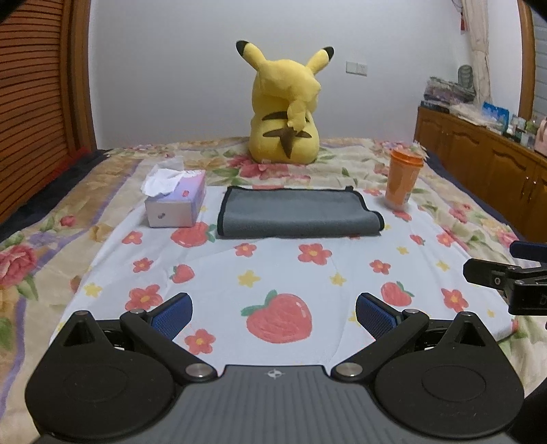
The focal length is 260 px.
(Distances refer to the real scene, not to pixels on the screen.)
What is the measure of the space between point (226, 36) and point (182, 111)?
610mm

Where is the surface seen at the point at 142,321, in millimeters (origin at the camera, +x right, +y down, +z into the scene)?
(-51, 32, 83)

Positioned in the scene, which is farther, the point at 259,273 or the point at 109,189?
the point at 109,189

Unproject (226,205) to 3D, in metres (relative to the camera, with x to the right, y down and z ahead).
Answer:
(-0.099, -0.062, 0.491)

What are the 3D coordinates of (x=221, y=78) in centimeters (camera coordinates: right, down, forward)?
(-37.2, -105.8, 143.9)

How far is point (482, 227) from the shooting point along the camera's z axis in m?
0.55

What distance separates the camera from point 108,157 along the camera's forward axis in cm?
76.5

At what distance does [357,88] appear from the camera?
1.56m

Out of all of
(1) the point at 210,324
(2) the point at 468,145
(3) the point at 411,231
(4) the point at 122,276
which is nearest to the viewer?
(1) the point at 210,324

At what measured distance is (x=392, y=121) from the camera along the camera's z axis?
172.3cm

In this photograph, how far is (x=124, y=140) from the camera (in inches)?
61.76

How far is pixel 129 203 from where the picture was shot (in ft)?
1.75

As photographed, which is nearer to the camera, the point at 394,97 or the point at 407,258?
the point at 407,258

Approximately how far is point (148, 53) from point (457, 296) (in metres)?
1.99

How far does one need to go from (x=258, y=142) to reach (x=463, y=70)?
2042 millimetres

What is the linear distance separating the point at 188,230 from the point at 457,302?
18.22 inches

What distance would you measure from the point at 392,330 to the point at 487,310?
1.199 ft

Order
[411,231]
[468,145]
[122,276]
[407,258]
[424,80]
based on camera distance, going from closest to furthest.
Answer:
[122,276]
[407,258]
[411,231]
[468,145]
[424,80]

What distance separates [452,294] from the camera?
32.0 cm

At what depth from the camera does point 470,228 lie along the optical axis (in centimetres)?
54.1

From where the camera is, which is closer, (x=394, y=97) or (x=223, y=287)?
(x=223, y=287)

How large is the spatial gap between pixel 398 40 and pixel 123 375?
219.9 centimetres

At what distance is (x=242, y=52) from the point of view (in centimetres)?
73.6
